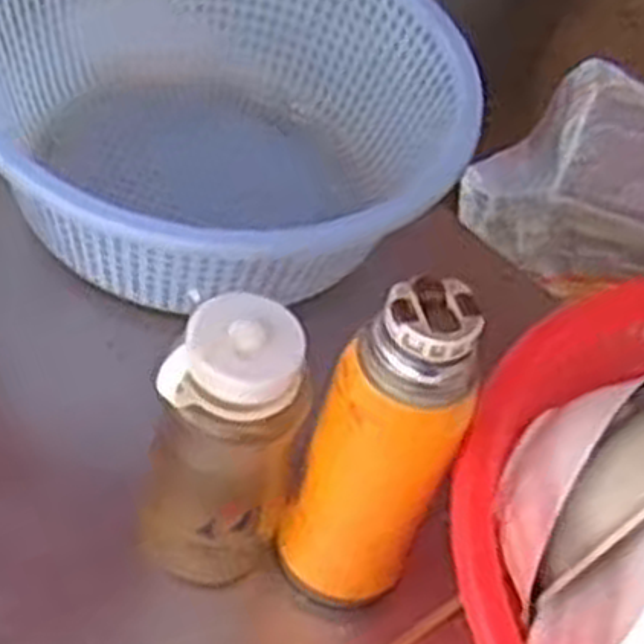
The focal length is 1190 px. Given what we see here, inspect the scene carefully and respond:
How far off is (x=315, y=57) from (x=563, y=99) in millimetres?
655

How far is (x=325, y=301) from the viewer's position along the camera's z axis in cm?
98.2

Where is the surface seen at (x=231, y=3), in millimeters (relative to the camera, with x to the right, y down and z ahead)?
(-80, -281, 1036)

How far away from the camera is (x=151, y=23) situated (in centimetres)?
102.8

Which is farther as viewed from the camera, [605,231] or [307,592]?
[605,231]

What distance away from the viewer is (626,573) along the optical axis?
2.184 ft

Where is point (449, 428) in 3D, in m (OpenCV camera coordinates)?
(0.067, 0.057, 0.648)

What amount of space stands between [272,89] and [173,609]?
0.50 meters

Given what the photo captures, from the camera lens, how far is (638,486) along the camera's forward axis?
0.67 metres

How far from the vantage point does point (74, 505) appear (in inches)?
30.26

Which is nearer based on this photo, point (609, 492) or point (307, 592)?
point (609, 492)

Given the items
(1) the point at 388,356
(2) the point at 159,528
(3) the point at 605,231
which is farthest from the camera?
(3) the point at 605,231

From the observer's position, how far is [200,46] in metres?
1.04

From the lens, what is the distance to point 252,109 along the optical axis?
104.9 cm

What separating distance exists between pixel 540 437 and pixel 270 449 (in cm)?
18.0

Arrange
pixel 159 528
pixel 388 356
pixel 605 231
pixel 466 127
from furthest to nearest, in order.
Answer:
pixel 605 231
pixel 466 127
pixel 159 528
pixel 388 356

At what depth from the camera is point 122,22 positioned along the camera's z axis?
1.02 meters

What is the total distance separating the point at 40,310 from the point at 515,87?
112.2 centimetres

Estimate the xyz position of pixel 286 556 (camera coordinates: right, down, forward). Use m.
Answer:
(-0.023, 0.148, 0.758)

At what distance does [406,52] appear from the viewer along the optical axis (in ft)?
3.26

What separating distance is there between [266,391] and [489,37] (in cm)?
131.9

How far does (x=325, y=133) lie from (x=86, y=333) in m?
0.29

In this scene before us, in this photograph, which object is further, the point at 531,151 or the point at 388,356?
the point at 531,151
